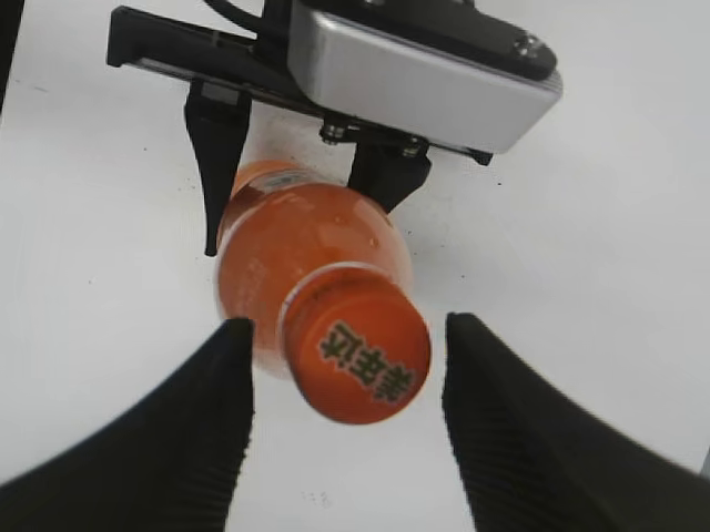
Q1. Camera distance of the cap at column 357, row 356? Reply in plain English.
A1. Depth: 11 cm.

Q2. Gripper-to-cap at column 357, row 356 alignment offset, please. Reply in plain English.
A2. It needs 0 cm to the right and 1 cm up.

